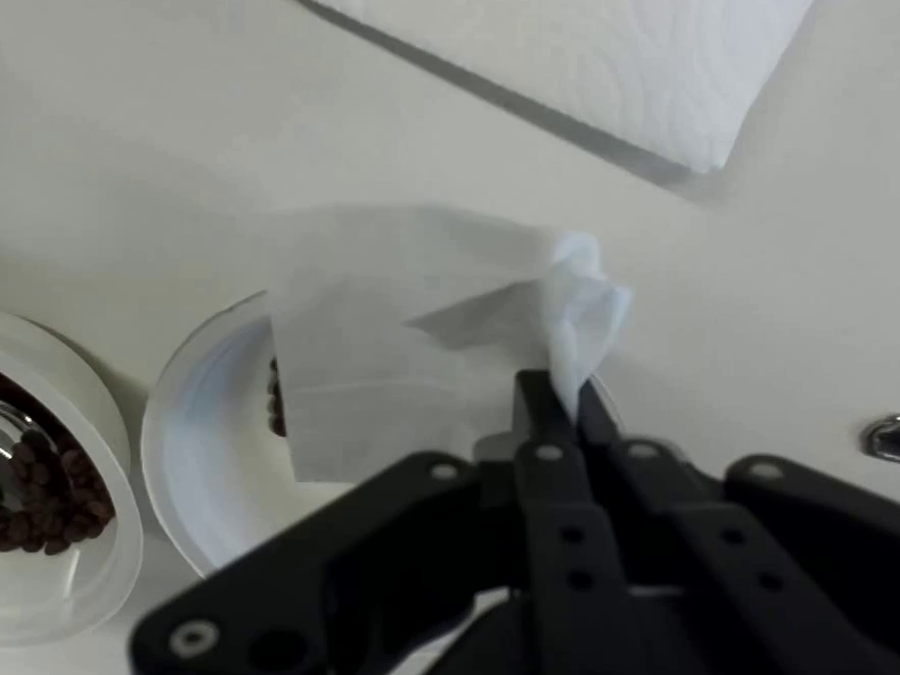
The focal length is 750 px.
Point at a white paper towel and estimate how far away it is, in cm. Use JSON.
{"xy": [432, 298], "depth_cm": 17.8}
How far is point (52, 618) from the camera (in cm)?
30.5
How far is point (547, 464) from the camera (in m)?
0.12
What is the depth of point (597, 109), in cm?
21.2
